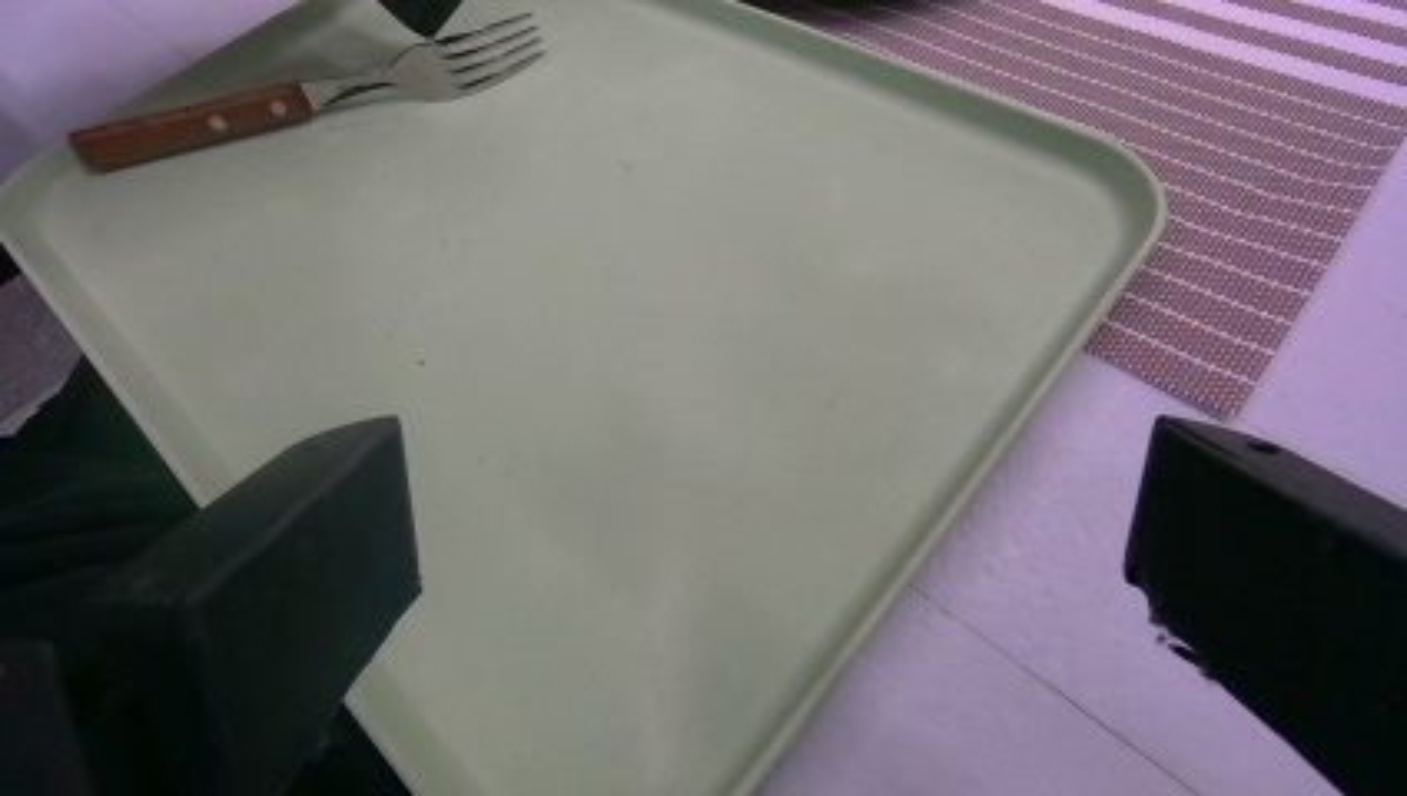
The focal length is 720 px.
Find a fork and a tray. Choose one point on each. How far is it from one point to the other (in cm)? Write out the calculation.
Fork: at (466, 61), depth ≈ 31.9 cm
Tray: at (711, 276), depth ≈ 23.6 cm
Difference across the image ≈ 15.4 cm
Depth difference = 31.9 - 23.6 = 8.3 cm
Total distance = √(difference across the image² + depth difference²) = √(15.4² + 8.3²) = 17.5 cm
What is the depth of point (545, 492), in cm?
20.2
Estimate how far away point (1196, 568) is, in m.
0.082
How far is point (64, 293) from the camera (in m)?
0.267
